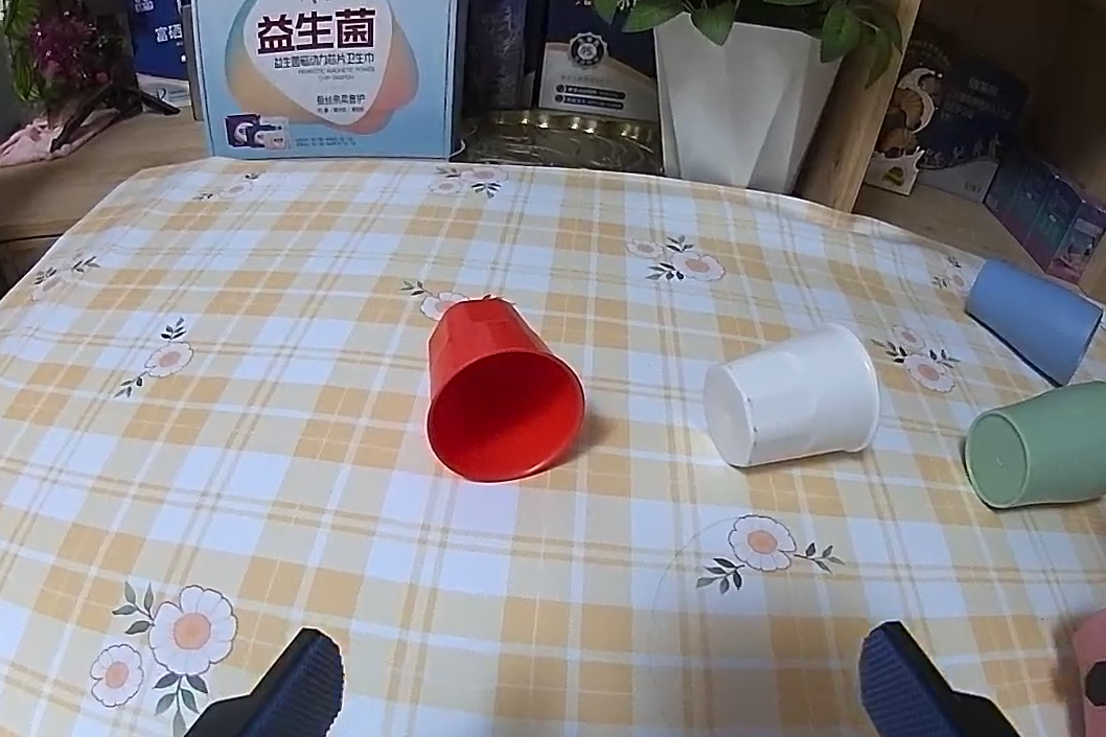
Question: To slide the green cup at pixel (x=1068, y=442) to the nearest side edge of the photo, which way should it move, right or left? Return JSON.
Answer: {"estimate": "right"}

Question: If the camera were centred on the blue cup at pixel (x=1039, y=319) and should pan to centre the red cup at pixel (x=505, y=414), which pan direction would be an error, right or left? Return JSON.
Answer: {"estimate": "right"}

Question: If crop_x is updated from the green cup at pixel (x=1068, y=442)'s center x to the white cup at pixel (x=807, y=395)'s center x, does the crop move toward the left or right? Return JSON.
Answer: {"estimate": "left"}

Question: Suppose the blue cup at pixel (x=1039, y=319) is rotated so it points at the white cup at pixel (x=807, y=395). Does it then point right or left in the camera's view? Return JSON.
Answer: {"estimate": "left"}

